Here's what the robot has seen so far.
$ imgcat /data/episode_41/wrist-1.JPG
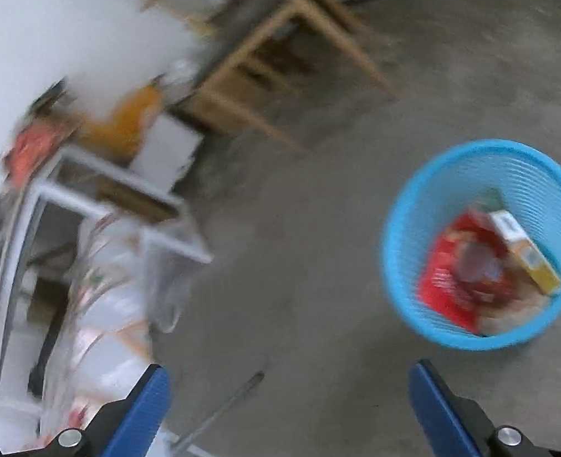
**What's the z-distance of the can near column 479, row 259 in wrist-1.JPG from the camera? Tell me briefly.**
Maybe 38.9 cm.

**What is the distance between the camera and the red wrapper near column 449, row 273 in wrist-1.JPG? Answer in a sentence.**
I'd say 41.2 cm.

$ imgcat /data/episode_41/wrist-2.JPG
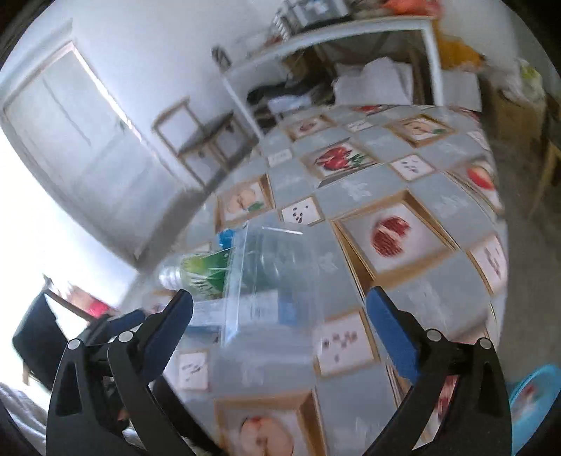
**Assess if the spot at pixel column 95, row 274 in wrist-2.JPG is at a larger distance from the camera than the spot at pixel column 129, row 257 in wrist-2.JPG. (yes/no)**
No.

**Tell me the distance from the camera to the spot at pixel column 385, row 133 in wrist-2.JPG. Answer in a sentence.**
I'd say 38.8 cm.

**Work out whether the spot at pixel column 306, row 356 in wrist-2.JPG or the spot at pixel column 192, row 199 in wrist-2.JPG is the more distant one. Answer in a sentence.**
The farther one is the spot at pixel column 192, row 199 in wrist-2.JPG.

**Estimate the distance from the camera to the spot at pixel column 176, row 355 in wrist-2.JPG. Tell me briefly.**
Looks like 26.9 cm.

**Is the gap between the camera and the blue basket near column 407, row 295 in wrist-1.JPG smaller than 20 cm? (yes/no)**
No.

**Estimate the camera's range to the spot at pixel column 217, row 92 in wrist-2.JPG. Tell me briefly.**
Roughly 156.0 cm from the viewpoint.

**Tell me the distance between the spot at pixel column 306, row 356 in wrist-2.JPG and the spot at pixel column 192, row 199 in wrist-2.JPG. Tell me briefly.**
Best guess: 176.4 cm.

